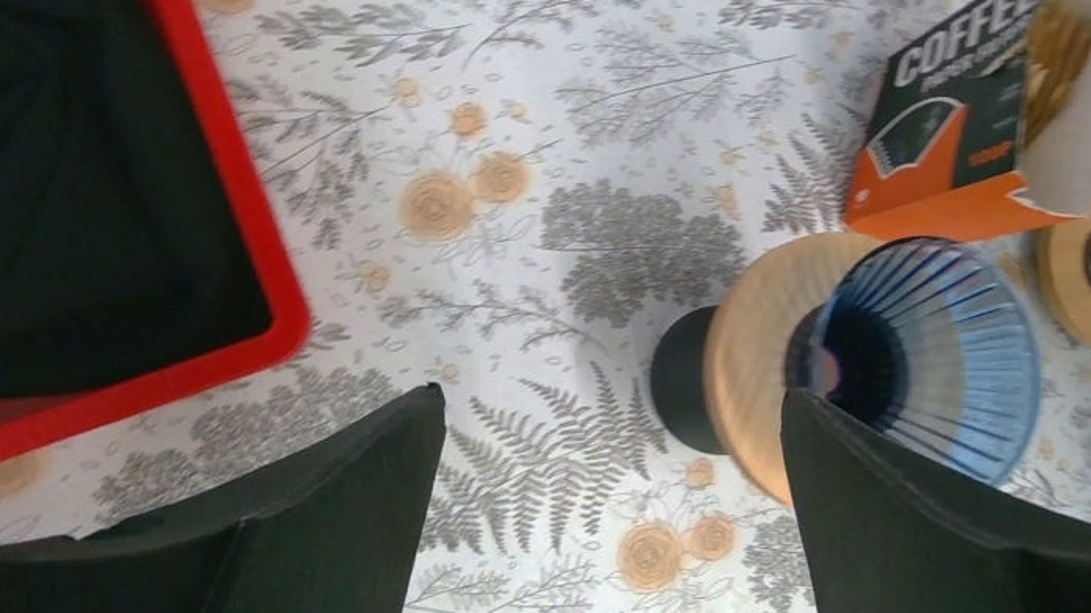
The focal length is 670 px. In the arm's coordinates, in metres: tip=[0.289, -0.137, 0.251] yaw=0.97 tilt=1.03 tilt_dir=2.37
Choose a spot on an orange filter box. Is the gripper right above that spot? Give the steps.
Orange filter box: at (949, 182)
Going straight down, the gripper lands at: (502, 403)
Offset right in the picture ≈ 0.229 m
Offset up in the picture ≈ 0.119 m
Picture right, in the arm's axes = (cos(yaw), sin(yaw)) = (cos(0.97), sin(0.97)) = (0.565, 0.825)
Picture up, in the arm's axes = (-sin(yaw), cos(yaw)) = (-0.825, 0.565)
Move = offset right × picture right + offset up × picture up = 0.229 × (0.565, 0.825) + 0.119 × (-0.825, 0.565) = (0.031, 0.256) m
Target = tip + move = (0.289, -0.137) + (0.031, 0.256) = (0.320, 0.119) m
Distance to move = √(0.031² + 0.256²) = 0.258 m
Lined up (within 0.02 m)? 0.258 ≥ 0.02, so no
